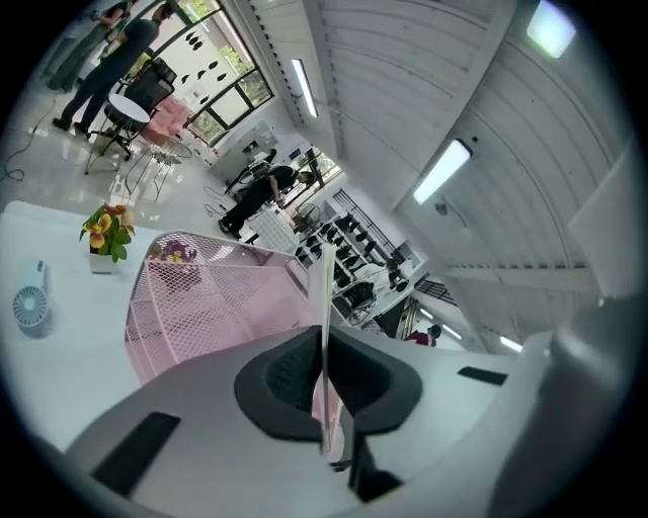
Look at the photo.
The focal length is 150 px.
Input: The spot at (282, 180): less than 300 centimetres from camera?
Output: Yep.
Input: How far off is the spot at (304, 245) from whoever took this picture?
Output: It's 298 centimetres away.
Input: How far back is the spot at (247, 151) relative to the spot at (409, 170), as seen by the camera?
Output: Around 119 centimetres deeper.
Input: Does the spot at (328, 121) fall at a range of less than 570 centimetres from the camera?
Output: Yep.
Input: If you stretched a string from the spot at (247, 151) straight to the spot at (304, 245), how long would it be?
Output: Around 293 centimetres.
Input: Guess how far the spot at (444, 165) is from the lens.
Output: I'd say 111 centimetres.
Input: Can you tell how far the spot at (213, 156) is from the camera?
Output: The spot at (213, 156) sits about 273 centimetres away.
